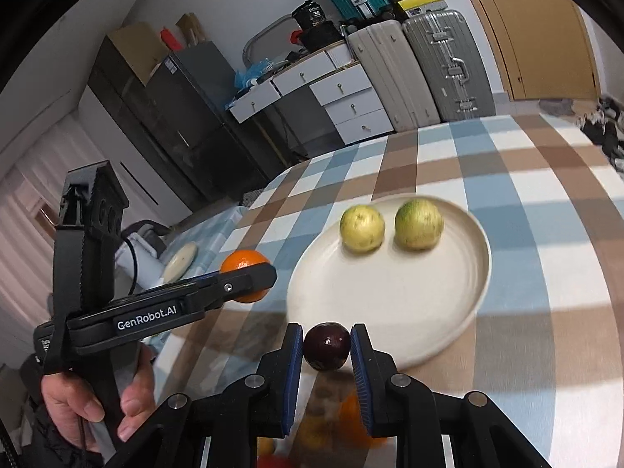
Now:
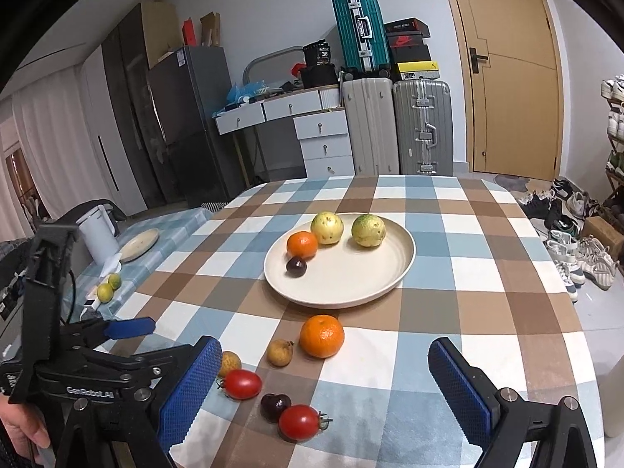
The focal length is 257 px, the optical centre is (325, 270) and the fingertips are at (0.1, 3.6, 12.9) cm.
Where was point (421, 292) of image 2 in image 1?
[504, 317]
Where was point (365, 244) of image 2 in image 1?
[417, 246]
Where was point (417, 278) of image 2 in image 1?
[496, 292]
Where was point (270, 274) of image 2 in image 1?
[294, 310]
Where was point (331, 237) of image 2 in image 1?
[371, 241]
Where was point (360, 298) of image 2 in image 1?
[428, 351]
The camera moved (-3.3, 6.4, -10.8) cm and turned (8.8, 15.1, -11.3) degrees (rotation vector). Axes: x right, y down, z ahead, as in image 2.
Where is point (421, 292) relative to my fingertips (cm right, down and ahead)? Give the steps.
Match in image 1: (504, 317)
Lens distortion: too large to triangulate
Estimated depth ≈ 29.8 cm
Right of the camera ≈ 11.8 cm
Down from the camera ≈ 2.7 cm
From the fingertips = (right, down, depth) − fingertips = (11.8, 2.7, 29.8) − (0.1, 3.6, 12.9) = (11.7, -0.9, 16.9) cm
Between the fingers? no
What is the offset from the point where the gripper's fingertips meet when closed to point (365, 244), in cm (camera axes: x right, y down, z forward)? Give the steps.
Match in image 1: (417, 246)
Lens distortion: small
Corrected for the turn = (417, 246) rotated by (-8.8, -15.1, 11.3) degrees = (345, 297)
Disparity in y = 297 − 244 = 53 px
Pixels from centre = 297 − 270 = 27 px
Depth = (focal length × move down − pixels from centre × move ahead) / disparity = (257 × 6.4 − 27 × (-10.8)) / 53 = (1644.8 − (-291.6)) / 53 = 1936.4 / 53 = 36.5 cm
Right of the camera = (x − centre x) × depth / focal length = (365 − 325) × 36.5 / 257 = 5.7 cm
Down from the camera = (y − centre y) × depth / focal length = (244 − 270) × 36.5 / 257 = -3.7 cm
From the fingertips = (right, down, depth) − fingertips = (5.7, -3.7, 36.5) − (0.1, 3.6, 12.9) = (5.6, -7.3, 23.6) cm
Between the fingers? no
